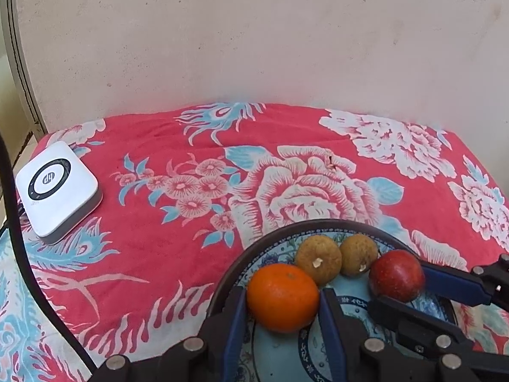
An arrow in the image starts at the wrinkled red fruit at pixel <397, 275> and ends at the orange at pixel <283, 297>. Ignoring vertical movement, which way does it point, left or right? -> left
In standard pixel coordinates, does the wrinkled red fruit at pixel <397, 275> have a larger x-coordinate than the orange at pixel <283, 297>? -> yes
